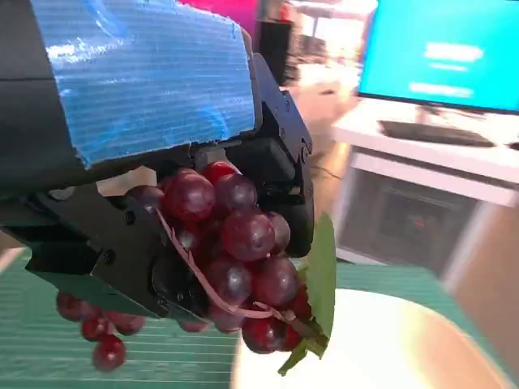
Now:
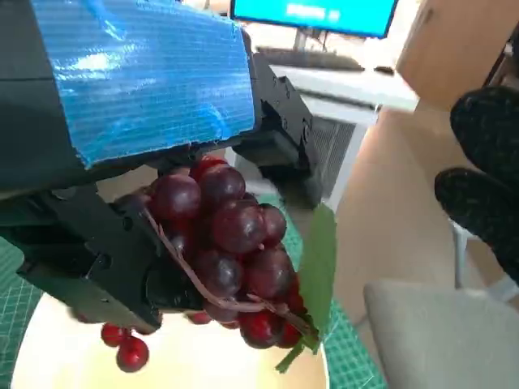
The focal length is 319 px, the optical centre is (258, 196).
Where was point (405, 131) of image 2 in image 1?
out of view
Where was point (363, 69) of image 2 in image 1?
[493, 144]
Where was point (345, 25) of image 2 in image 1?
[476, 102]
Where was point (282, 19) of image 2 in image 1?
[407, 96]
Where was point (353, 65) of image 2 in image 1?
[480, 139]
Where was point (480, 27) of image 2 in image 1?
out of view
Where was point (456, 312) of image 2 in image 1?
out of view
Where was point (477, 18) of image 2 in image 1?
out of view
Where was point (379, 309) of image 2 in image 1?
out of view
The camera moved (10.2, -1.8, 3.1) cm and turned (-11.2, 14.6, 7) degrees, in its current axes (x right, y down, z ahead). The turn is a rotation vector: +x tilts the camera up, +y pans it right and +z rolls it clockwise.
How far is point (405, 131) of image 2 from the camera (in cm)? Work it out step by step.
Match in image 1: out of view, so can't triangulate
Depth ≈ 310.8 cm
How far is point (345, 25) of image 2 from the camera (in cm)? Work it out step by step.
Match in image 1: (476, 102)
Lens distortion: small
Without the rotation = (476, 102) rotated by (11.2, -14.6, -7) degrees = (369, 25)
Shift in x = 369 − 345 = 24 px
Pixels from centre = 369 − 258 = 111 px
Depth = (focal length × move right − pixels from centre × move ahead) ÷ shift = (319 × 10.2 − 111 × 3.1) ÷ 24 = (3253.8 − 344.1) ÷ 24 = 2909.7 ÷ 24 = 121.2 cm
